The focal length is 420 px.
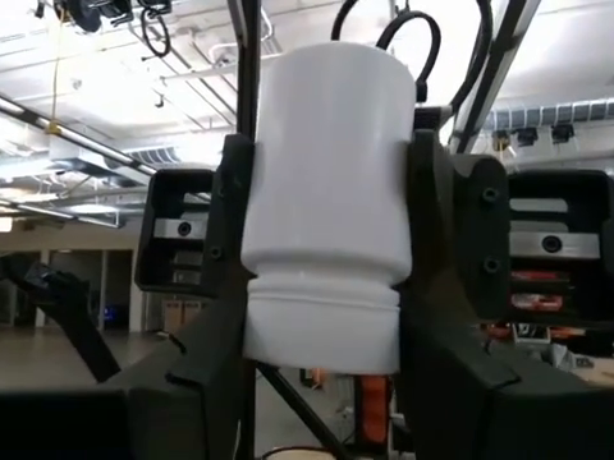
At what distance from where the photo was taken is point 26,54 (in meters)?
3.124

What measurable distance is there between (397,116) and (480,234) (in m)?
0.064

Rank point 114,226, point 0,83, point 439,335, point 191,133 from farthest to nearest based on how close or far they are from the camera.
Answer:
point 114,226 > point 191,133 > point 0,83 > point 439,335

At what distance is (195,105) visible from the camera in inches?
155.54

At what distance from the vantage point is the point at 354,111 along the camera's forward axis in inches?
3.61

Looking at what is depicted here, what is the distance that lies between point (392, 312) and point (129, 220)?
590.4 centimetres

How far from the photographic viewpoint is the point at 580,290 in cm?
15.6

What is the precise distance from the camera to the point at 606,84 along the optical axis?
12.941 feet

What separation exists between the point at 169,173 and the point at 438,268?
0.129 m

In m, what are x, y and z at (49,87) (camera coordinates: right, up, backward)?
(-2.337, 1.296, -3.535)

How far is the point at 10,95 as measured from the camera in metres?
3.602

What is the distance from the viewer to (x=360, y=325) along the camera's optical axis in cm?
8.4

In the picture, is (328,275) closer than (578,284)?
Yes

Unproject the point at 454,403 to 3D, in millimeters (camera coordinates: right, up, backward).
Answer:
(24, -28, -69)

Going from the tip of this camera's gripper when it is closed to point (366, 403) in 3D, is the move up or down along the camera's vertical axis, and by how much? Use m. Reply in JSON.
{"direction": "down", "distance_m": 1.132}

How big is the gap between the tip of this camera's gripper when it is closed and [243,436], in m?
0.697

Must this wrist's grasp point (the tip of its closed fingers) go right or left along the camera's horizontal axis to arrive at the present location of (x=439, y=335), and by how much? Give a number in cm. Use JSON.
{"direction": "right", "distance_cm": 2.2}

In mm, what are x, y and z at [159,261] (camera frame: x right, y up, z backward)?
(-67, -14, -181)

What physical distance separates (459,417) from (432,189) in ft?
0.150

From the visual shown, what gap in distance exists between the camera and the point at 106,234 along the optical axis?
5.491 m

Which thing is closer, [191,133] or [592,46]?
[592,46]

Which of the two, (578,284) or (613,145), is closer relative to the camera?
(578,284)

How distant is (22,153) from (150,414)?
561.5 cm

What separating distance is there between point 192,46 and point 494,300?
11.698ft

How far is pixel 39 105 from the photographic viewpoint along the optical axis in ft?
12.389

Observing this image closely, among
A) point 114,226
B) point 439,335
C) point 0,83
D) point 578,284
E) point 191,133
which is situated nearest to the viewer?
point 439,335

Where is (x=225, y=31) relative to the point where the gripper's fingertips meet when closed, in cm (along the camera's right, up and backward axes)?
(-62.7, 154.4, -300.5)
